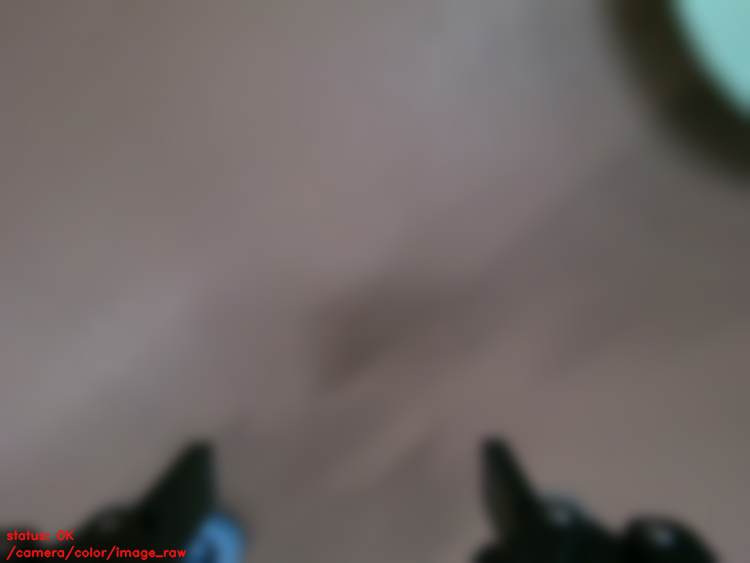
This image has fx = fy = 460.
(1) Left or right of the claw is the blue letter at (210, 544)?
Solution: Left
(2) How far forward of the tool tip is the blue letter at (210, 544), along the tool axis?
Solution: Approx. 1.3 inches
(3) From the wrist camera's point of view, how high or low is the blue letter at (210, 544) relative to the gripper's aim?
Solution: Down: 2.5 inches
